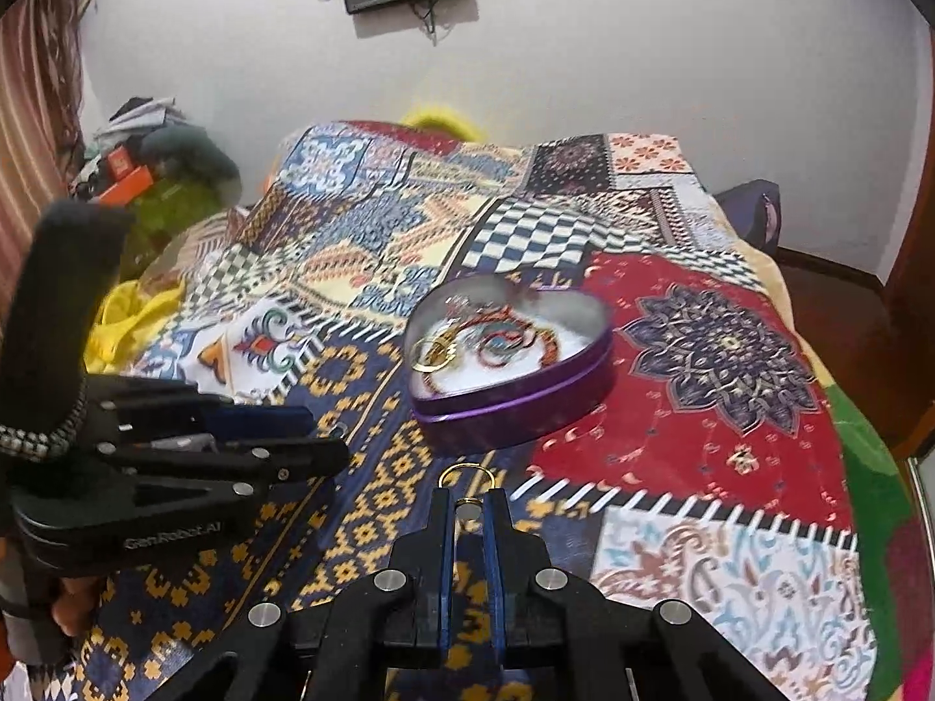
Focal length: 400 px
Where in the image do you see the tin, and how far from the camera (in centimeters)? (519, 390), 15.2 centimetres
